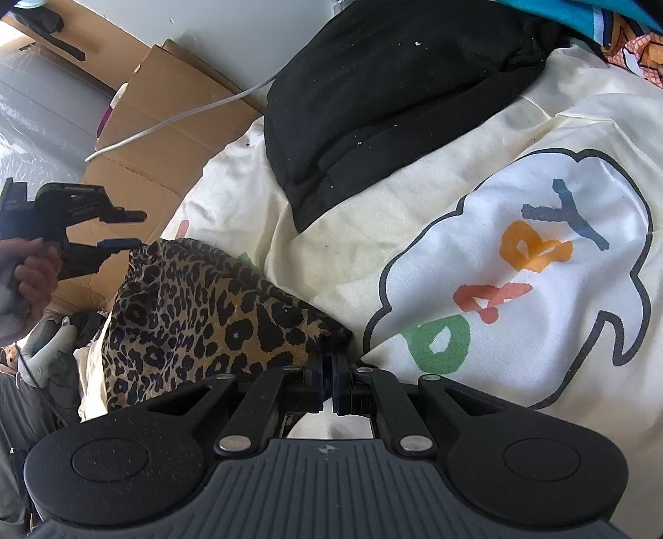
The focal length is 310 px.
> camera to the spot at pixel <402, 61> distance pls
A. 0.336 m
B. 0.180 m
B
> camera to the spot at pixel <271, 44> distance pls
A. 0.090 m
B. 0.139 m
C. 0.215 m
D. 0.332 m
D
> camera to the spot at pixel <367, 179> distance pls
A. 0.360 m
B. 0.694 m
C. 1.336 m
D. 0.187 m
D
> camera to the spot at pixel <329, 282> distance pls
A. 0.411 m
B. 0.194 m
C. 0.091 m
B
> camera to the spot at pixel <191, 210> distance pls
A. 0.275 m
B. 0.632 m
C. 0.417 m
C
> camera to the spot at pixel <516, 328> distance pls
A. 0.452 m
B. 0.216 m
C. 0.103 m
C
